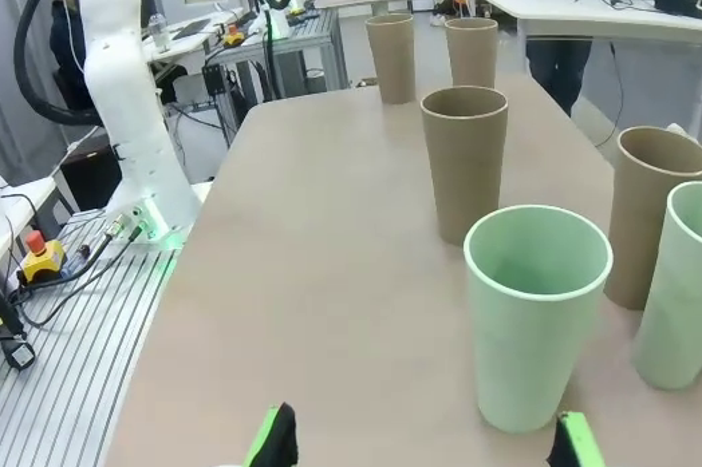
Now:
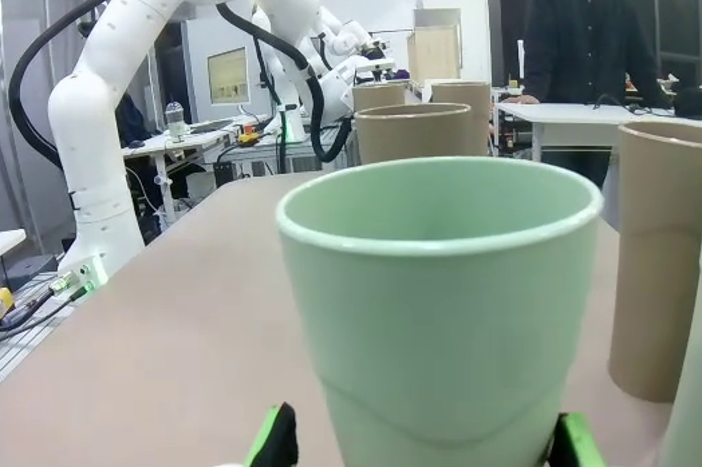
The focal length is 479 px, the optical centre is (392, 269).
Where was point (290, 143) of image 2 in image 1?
[276, 40]
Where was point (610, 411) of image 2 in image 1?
[603, 317]
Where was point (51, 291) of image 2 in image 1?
[108, 236]
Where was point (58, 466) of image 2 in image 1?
[240, 399]
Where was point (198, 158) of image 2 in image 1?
[184, 62]
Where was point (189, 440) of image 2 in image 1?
[336, 360]
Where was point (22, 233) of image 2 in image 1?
[50, 182]
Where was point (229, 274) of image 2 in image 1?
[303, 215]
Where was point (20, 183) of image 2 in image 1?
[2, 116]
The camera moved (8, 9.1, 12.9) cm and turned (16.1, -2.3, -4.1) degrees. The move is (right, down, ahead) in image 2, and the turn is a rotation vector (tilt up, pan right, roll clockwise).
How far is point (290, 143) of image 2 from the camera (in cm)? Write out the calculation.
Same point in image 1: (276, 40)
Lens distortion: too large to triangulate
Depth: about 223.1 cm
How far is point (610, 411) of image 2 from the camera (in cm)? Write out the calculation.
Same point in image 1: (603, 317)
Lens distortion: too large to triangulate
Depth: about 25.9 cm
